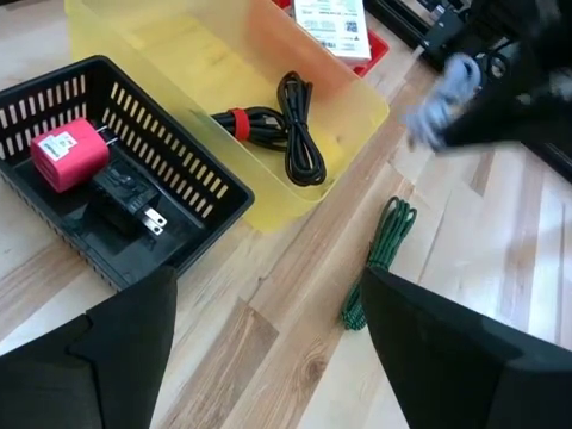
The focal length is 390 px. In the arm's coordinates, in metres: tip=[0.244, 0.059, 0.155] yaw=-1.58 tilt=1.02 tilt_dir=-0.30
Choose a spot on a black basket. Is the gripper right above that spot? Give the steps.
Black basket: at (20, 107)
Where the gripper would land: (141, 390)
Error right in the image ≈ -0.110 m
Error up in the image ≈ 0.150 m
Image right, in the arm's axes = (cos(yaw), sin(yaw)) = (cos(-1.58), sin(-1.58)) = (-0.009, -1.000)
Image up, in the arm's axes = (-sin(yaw), cos(yaw)) = (1.000, -0.009)
Move = error right · image right + error up · image up = -0.110 · (-0.009, -1.000) + 0.150 · (1.000, -0.009) = (0.151, 0.109) m
Goal = tip + move = (0.244, 0.059) + (0.151, 0.109) = (0.395, 0.168) m
Distance to move = √(0.151² + 0.109²) = 0.186 m
Lined up (within 0.02 m)? 0.186 ≥ 0.02, so no
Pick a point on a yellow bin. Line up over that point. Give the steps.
Yellow bin: at (210, 54)
Where the gripper would land: (141, 390)
Error right in the image ≈ 0.021 m
Error up in the image ≈ 0.333 m
Image right, in the arm's axes = (cos(yaw), sin(yaw)) = (cos(-1.58), sin(-1.58)) = (-0.009, -1.000)
Image up, in the arm's axes = (-sin(yaw), cos(yaw)) = (1.000, -0.009)
Move = error right · image right + error up · image up = 0.021 · (-0.009, -1.000) + 0.333 · (1.000, -0.009) = (0.333, -0.024) m
Goal = tip + move = (0.244, 0.059) + (0.333, -0.024) = (0.577, 0.035) m
Distance to move = √(0.333² + (-0.024)²) = 0.334 m
Lined up before the move (within 0.02 m)? 0.334 ≥ 0.02, so no
